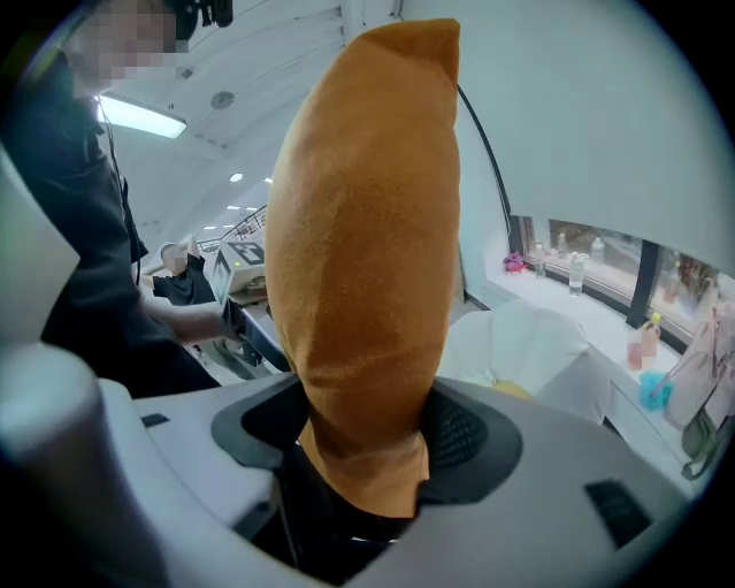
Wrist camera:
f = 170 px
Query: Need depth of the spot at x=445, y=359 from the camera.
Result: It's roughly 840 millimetres from the lens.
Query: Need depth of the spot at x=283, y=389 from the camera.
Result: It's roughly 63 millimetres from the lens.
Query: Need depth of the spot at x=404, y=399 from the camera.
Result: It's roughly 68 millimetres from the lens.
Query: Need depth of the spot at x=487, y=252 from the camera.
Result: It's roughly 1122 millimetres from the lens.
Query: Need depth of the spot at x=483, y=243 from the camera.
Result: It's roughly 1101 millimetres from the lens.
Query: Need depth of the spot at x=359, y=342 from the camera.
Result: It's roughly 63 millimetres from the lens.
